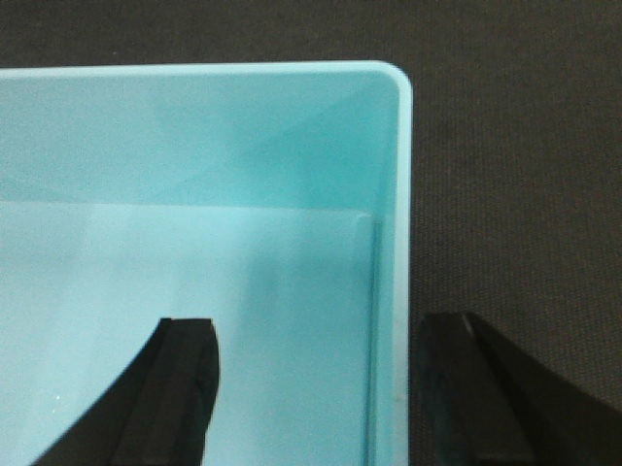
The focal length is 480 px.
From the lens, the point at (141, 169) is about 22.8 cm away.
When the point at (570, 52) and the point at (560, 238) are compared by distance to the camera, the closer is the point at (560, 238).
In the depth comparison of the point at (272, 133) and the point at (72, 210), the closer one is the point at (272, 133).
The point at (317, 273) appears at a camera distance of 23.7 cm.
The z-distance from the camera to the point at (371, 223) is 23.9 cm.
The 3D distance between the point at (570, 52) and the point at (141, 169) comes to 24.5 cm.
